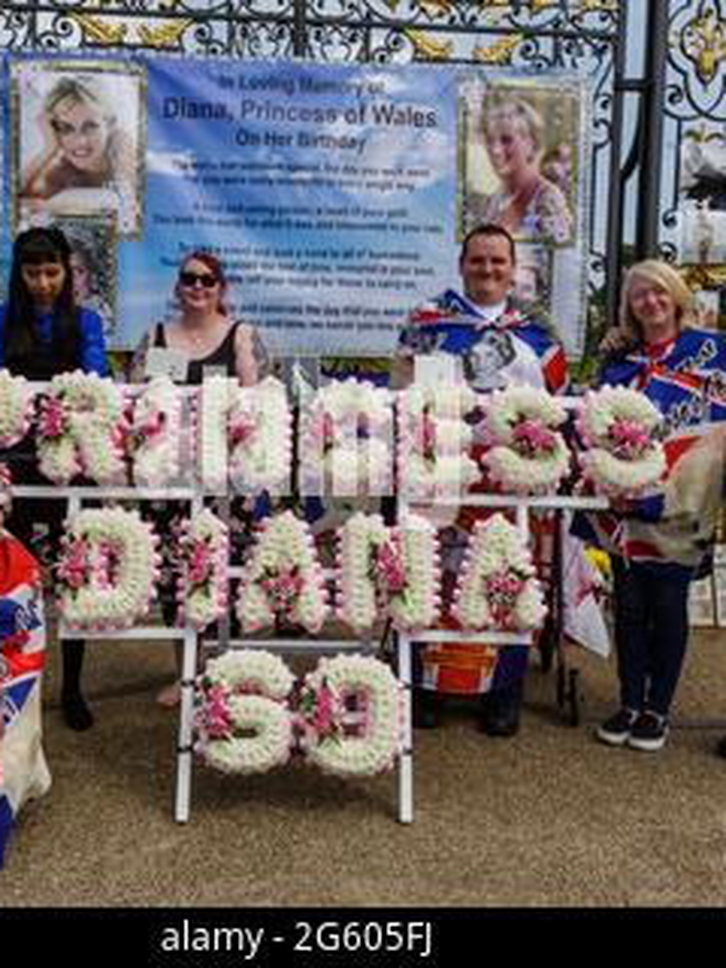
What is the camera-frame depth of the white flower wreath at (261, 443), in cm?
327.3
